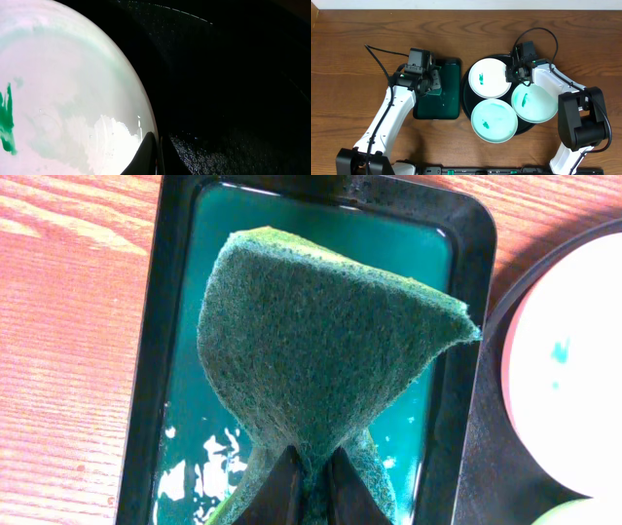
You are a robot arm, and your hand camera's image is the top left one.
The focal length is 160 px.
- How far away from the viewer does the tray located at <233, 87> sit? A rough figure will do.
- It's about 9 centimetres away.
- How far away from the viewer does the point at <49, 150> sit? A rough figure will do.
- It's about 12 centimetres away.
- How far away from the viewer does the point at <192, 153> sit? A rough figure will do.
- It's about 10 centimetres away.
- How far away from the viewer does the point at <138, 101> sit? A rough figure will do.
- It's about 10 centimetres away.
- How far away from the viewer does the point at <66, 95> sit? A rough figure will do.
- It's about 11 centimetres away.
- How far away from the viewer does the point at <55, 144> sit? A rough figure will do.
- It's about 12 centimetres away.
